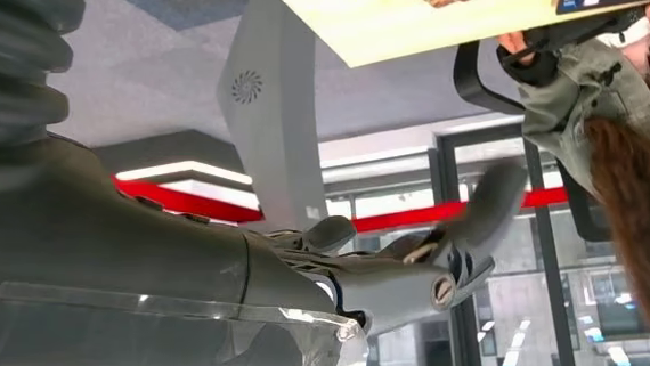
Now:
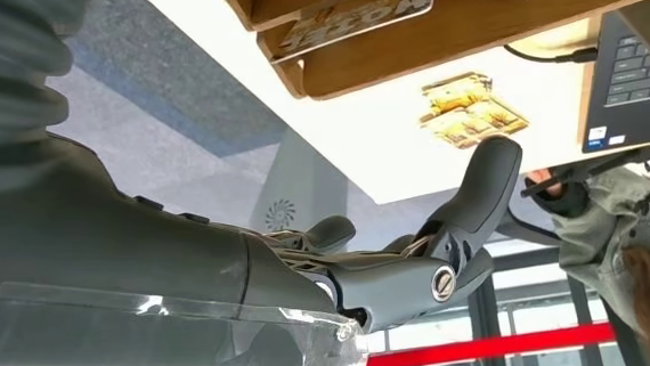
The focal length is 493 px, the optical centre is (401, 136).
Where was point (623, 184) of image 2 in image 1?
[592, 54]
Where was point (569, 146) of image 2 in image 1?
[544, 7]
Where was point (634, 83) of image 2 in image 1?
out of view
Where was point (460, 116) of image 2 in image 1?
out of view
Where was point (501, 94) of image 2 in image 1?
out of view
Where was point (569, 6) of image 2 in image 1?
out of view
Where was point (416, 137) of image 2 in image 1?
out of view
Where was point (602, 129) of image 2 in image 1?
out of view
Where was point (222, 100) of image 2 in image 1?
out of view
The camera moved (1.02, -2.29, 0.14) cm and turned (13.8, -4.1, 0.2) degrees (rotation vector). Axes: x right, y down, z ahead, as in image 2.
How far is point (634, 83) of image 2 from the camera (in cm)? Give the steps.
Same point in image 1: out of view, so can't triangulate
Estimated depth ≈ 43.6 cm
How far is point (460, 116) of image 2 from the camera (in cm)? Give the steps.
Same point in image 1: out of view, so can't triangulate
Estimated depth ≈ 47.7 cm
